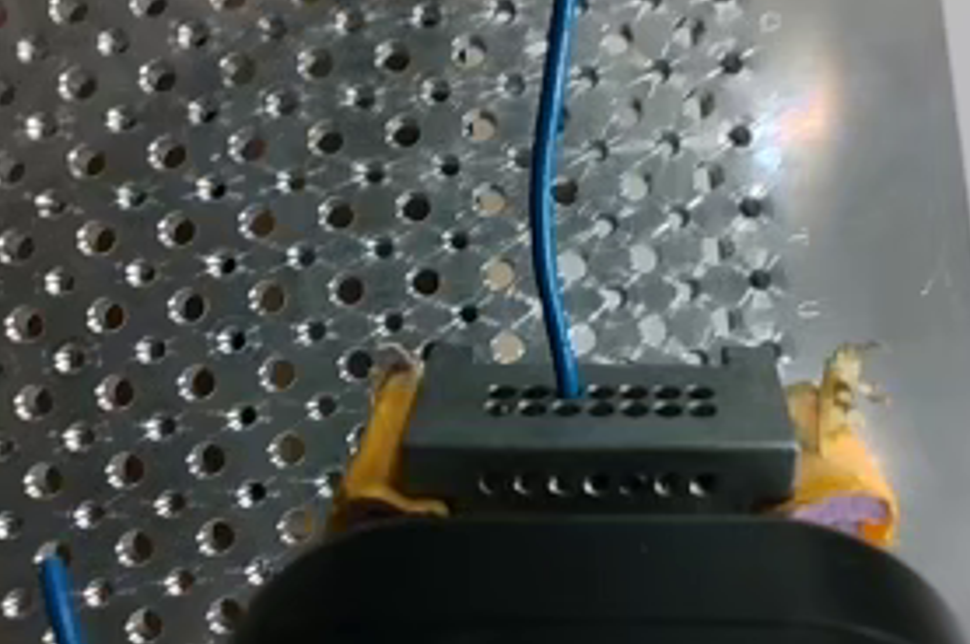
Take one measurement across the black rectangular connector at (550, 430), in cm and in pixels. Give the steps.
Real size ≈ 4.3 cm
Edges: (407, 430), (789, 430)
Apparent size = 789 − 407 = 382 px
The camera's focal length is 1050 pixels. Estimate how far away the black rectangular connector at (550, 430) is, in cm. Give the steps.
Distance from the camera = focal length × real size ÷ apparent size = 1050 × 4.3 ÷ 382 = 11.8 cm
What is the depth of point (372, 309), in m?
0.276
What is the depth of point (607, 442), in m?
0.114
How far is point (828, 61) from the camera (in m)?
0.291
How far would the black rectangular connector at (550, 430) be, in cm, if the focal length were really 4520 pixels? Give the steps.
Distance from the camera = focal length × real size ÷ apparent size = 4520 × 4.3 ÷ 382 = 50.9 cm
